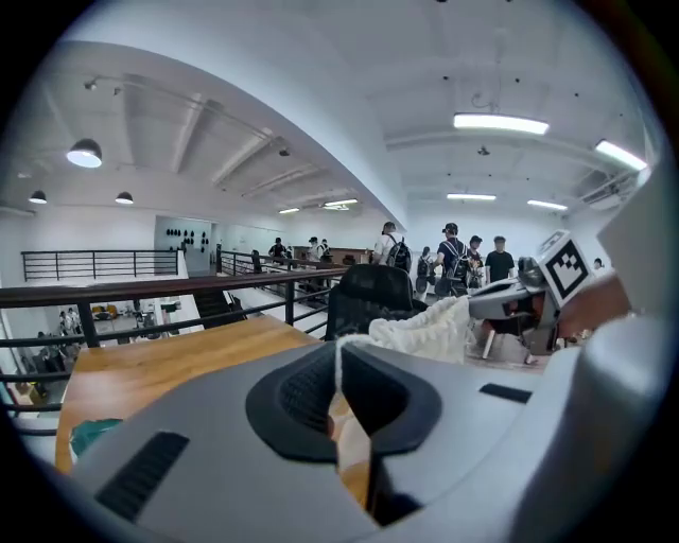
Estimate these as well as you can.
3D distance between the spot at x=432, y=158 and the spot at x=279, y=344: 432 cm.
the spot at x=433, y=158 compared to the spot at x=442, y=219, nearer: The spot at x=433, y=158.
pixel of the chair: x=365, y=296
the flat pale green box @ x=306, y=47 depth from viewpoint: Not in view.
